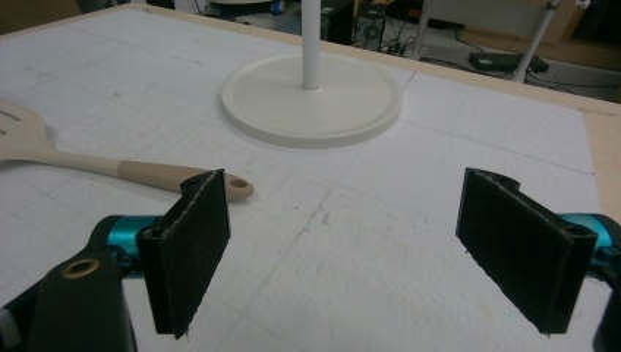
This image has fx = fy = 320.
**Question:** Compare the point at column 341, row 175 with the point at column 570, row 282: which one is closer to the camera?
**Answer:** the point at column 570, row 282

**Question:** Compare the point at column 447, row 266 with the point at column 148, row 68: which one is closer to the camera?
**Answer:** the point at column 447, row 266

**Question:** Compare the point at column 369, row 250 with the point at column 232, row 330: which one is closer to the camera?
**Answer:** the point at column 232, row 330

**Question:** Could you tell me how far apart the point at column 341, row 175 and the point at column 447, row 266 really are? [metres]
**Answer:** 0.109 m

